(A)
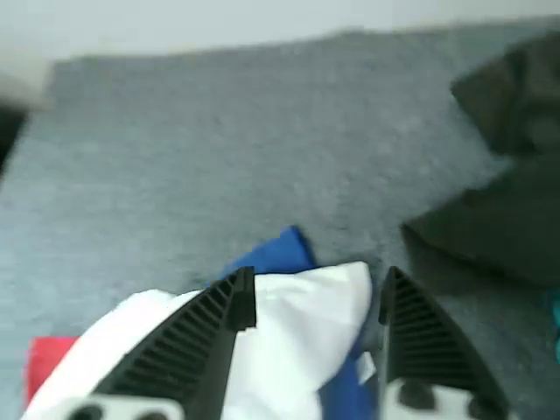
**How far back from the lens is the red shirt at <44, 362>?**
0.345 m

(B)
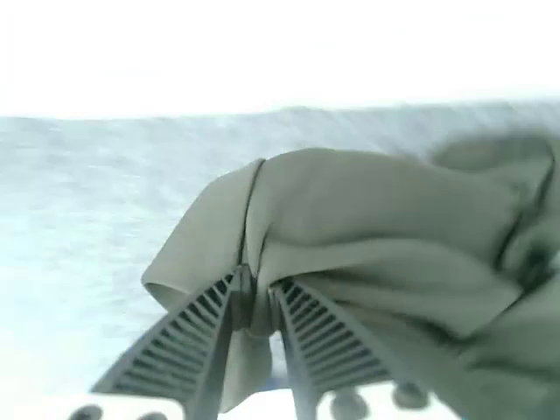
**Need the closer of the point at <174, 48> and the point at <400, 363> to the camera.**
the point at <400, 363>

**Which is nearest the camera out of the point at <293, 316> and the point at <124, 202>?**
the point at <293, 316>

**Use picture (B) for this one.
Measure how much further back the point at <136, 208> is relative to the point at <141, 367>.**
0.294 m

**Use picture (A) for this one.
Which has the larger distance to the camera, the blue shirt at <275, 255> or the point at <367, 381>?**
the blue shirt at <275, 255>

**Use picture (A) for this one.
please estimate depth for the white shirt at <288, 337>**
0.268 m

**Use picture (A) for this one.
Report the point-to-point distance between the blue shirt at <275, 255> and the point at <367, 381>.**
0.117 m

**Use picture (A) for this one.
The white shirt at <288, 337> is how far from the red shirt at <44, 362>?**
0.229 m

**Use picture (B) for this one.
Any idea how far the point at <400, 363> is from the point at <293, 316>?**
0.031 m

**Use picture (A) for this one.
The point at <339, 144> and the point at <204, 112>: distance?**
0.153 m

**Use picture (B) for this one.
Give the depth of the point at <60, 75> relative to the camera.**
0.394 m

